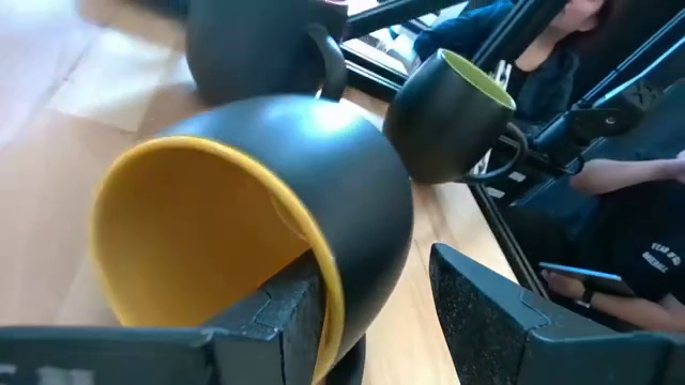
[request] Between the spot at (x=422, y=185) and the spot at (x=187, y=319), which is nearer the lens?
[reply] The spot at (x=187, y=319), by the look of it.
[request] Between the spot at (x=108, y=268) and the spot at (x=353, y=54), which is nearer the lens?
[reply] The spot at (x=108, y=268), by the look of it.
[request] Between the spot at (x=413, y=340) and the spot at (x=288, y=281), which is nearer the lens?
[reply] The spot at (x=288, y=281), by the look of it.
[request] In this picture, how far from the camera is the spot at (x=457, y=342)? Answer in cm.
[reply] Around 8.5 centimeters.
